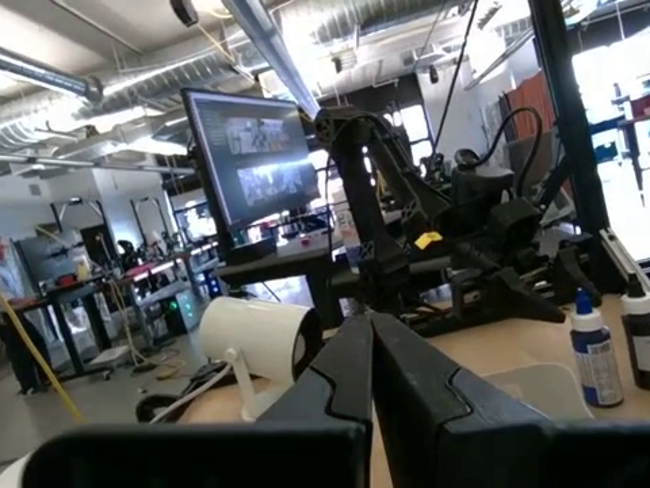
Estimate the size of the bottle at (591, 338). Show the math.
Actual span ≈ 12.2 cm
Edges: (581, 288), (605, 407)
Span in the image = √((605 − 581)² + (407 − 288)²) = 121 px
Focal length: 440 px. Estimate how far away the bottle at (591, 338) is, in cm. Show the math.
Distance = focal length × actual span ÷ span in the image = 440 × 12.2 ÷ 121 = 44.4 cm
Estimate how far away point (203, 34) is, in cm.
398.3
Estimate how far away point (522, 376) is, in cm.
39.5
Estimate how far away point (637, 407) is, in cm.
43.4
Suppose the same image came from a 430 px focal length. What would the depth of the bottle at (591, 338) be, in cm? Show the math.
Distance = focal length × actual span ÷ span in the image = 430 × 12.2 ÷ 121 = 43.4 cm
